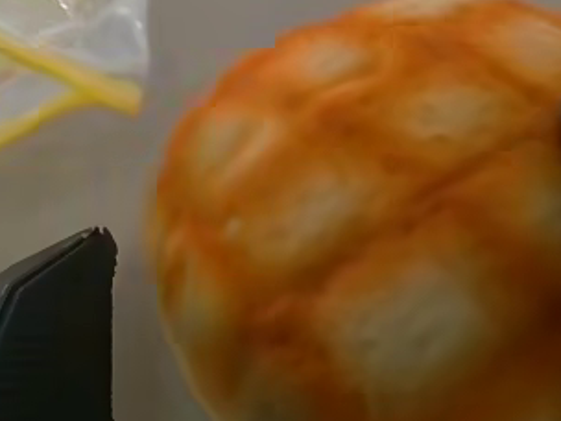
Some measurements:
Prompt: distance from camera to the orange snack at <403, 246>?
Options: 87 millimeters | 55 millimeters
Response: 87 millimeters

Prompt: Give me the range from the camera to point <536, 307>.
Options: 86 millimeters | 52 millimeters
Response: 86 millimeters

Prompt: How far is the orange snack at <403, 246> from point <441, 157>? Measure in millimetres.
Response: 13 millimeters.

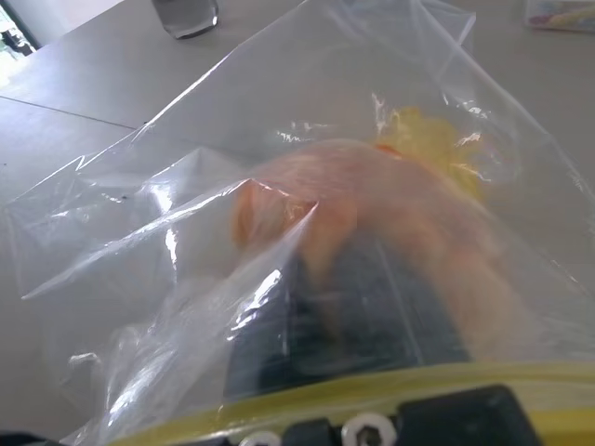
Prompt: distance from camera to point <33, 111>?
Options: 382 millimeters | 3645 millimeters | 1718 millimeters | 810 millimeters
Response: 382 millimeters

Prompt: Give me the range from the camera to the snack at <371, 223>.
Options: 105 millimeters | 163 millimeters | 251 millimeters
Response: 163 millimeters

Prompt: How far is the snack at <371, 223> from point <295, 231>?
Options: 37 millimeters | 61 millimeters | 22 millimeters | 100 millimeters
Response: 37 millimeters

